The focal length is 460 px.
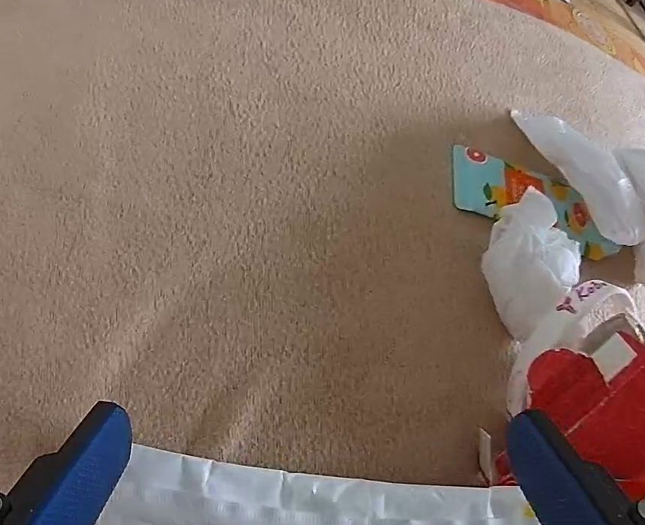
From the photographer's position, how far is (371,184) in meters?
0.171

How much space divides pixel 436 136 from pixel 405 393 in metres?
0.109

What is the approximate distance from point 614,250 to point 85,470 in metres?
0.234

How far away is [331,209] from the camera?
16.2 centimetres

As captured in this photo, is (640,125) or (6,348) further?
(640,125)

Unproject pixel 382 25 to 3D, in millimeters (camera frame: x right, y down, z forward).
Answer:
(30, -117, 206)

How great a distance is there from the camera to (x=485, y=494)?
0.134 metres

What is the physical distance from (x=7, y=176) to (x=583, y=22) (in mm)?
460

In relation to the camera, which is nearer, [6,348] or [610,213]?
[6,348]

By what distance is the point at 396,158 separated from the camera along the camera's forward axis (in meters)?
0.179

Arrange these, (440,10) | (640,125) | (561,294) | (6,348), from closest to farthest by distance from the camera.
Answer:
(6,348) < (561,294) < (440,10) < (640,125)

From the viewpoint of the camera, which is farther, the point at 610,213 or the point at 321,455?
the point at 610,213

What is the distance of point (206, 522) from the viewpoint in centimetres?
11.4

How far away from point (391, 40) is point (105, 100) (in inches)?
5.27

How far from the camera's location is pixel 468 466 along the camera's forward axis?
14.2 centimetres

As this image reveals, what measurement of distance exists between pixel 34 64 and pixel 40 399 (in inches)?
5.18

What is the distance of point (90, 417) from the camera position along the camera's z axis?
0.094 m

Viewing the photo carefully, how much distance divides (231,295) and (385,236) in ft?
0.194

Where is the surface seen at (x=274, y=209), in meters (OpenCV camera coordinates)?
(-0.016, -0.018, 0.156)

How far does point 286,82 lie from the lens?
0.177m

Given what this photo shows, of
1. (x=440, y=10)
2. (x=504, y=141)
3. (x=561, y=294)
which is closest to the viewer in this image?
(x=561, y=294)

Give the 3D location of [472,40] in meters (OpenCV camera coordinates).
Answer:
(0.082, -0.122, 0.224)

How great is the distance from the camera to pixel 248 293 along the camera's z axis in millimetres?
143
